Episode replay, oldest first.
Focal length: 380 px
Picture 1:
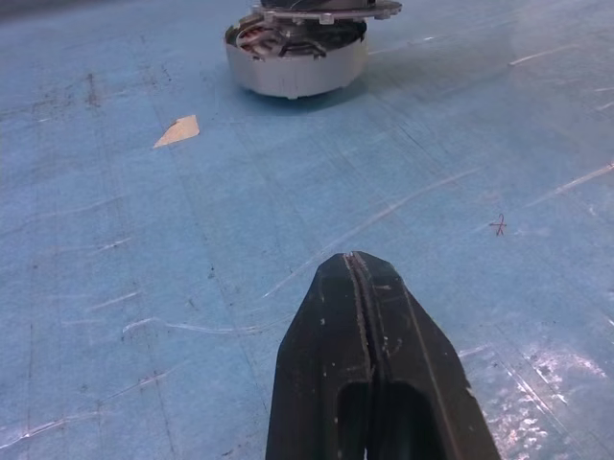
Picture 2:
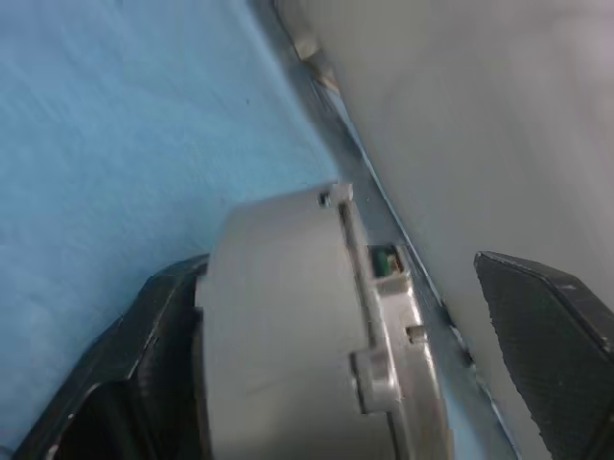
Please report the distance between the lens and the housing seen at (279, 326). 67 millimeters.
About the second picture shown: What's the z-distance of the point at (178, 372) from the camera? 72 millimeters.
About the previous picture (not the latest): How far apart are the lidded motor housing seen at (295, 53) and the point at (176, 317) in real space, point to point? 163 millimeters.
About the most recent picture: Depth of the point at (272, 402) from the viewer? 62 millimeters.
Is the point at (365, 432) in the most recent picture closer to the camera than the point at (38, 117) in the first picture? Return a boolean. True
